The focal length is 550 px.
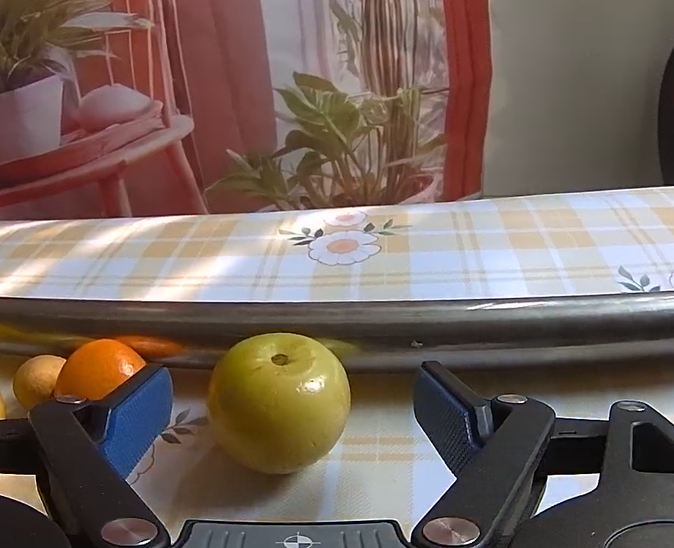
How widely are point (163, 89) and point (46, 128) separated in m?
0.144

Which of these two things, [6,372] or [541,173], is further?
[541,173]

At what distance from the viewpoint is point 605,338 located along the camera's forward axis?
186mm

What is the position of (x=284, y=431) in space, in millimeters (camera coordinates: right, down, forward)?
(-15, 46, 156)

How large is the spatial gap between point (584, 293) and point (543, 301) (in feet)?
0.199

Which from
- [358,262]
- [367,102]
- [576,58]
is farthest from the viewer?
[576,58]

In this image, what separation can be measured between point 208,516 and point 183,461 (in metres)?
0.027

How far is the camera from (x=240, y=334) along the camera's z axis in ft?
0.662

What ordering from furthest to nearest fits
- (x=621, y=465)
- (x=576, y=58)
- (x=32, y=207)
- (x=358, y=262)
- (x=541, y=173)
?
(x=541, y=173) > (x=576, y=58) > (x=32, y=207) > (x=358, y=262) > (x=621, y=465)

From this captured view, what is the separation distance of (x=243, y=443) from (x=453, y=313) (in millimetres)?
86

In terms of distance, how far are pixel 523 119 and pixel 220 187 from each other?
78.4 cm

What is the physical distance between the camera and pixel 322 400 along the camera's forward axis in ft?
0.521

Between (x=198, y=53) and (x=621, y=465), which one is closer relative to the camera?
(x=621, y=465)

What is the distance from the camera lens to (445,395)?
113 millimetres

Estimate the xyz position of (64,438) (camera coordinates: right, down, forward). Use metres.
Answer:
(-0.043, 0.027, 0.078)

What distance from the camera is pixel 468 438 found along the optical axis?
9.9 centimetres

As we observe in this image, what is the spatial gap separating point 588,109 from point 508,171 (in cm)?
24.8

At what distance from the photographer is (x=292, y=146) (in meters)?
0.715

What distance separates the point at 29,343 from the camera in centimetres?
20.9

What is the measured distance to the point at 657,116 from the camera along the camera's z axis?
103.5cm

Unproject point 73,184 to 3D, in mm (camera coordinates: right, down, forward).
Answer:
(-302, -100, 572)

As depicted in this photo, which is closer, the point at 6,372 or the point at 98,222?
the point at 6,372

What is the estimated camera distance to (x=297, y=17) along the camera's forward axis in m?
0.628
